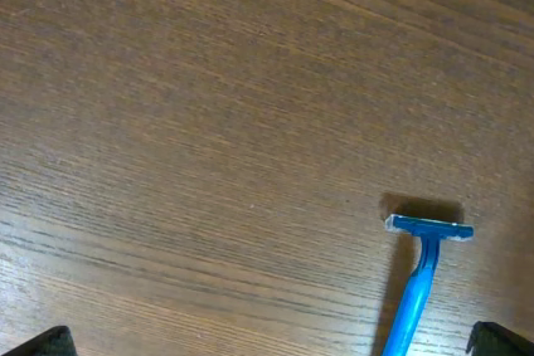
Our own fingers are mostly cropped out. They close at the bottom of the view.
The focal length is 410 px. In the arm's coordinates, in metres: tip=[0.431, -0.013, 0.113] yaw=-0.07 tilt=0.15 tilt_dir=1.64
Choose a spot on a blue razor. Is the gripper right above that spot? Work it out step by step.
Blue razor: at (432, 230)
Spot straight below the gripper: (282, 197)
Error right in the image ≈ 0.075 m
Error up in the image ≈ -0.013 m
Image right, in the arm's axes = (cos(yaw), sin(yaw)) = (cos(-0.07), sin(-0.07)) = (0.998, -0.070)
Image up, in the arm's axes = (-sin(yaw), cos(yaw)) = (0.070, 0.998)
Move = error right · image right + error up · image up = 0.075 · (0.998, -0.070) + (-0.013) · (0.070, 0.998) = (0.074, -0.018) m
Target = tip + move = (0.431, -0.013) + (0.074, -0.018) = (0.505, -0.031) m
Length of the move = √(0.074² + (-0.018)²) = 0.076 m
Lined up (within 0.02 m)? 0.076 ≥ 0.02, so no
